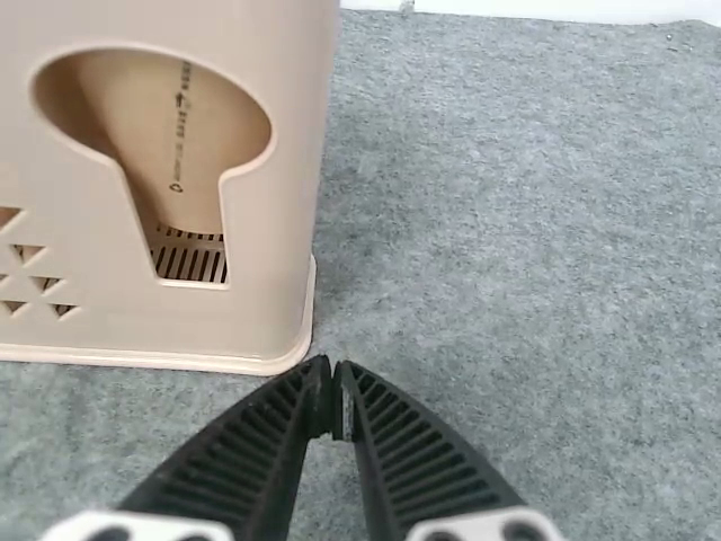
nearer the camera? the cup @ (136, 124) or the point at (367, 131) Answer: cup @ (136, 124)
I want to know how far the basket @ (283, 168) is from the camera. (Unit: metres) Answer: 0.118
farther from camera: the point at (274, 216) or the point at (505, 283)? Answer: point at (505, 283)
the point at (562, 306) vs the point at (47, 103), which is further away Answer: point at (562, 306)
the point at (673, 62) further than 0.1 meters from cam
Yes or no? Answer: Yes
